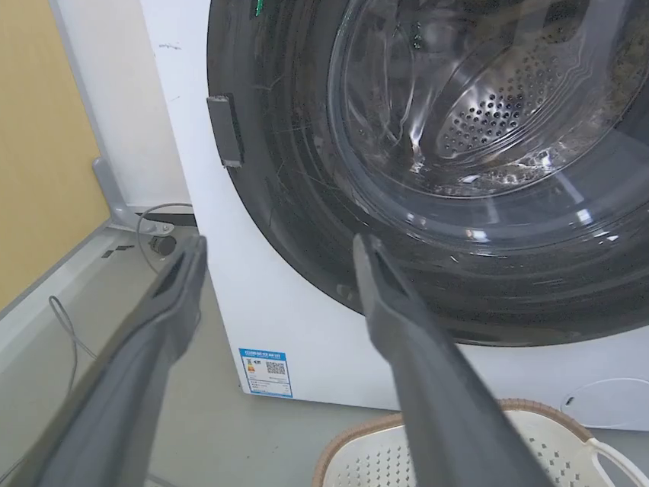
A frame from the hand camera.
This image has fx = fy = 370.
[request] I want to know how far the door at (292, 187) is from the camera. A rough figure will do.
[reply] I'd say 34 cm.
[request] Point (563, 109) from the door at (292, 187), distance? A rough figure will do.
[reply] Close to 27 cm.
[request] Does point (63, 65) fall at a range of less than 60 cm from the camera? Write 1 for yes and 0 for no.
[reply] 0
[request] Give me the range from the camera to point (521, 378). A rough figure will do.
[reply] Roughly 48 cm.
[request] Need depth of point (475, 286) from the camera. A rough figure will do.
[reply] Roughly 38 cm.
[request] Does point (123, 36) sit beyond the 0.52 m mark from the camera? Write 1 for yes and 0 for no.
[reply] 1
